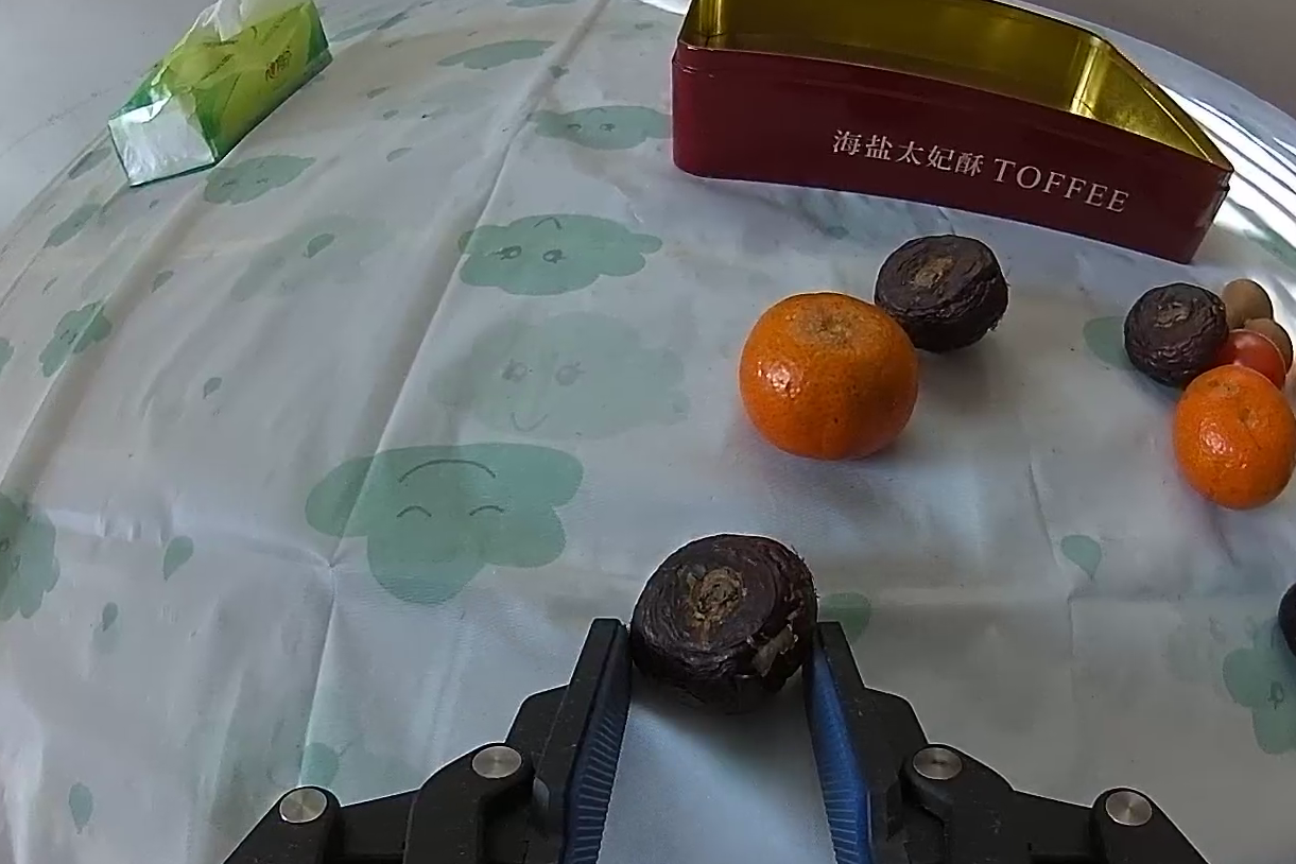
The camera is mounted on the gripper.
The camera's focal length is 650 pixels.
Along the camera's viewing axis, the dark wrinkled fruit at <724, 623> is 11 centimeters out.
The real-world width of the dark wrinkled fruit at <724, 623> is close to 3 centimeters.
The distance from the camera to the green tissue pack at <223, 74> comes out to 24 centimeters.
